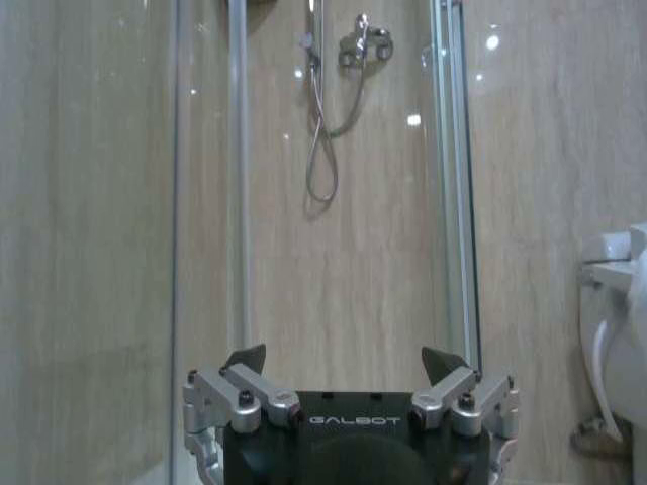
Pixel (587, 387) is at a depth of 1.0 m.
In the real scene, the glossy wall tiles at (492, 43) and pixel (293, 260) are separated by 1.0 m, point to point.
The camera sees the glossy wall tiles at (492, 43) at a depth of 1.2 m.
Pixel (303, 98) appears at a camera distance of 1.3 m.
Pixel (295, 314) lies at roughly 1.2 m from the camera.
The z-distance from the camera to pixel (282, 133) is 1.3 m.
